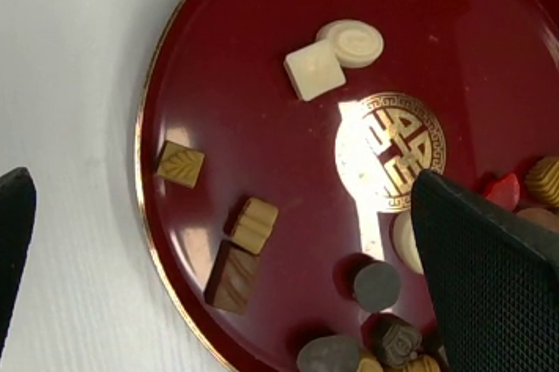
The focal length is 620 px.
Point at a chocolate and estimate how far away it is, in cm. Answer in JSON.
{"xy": [397, 341], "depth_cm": 34.0}
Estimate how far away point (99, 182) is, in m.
0.33
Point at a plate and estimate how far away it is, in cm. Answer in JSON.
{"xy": [495, 76], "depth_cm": 38.0}
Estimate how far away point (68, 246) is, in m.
0.33
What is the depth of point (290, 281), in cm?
34.5
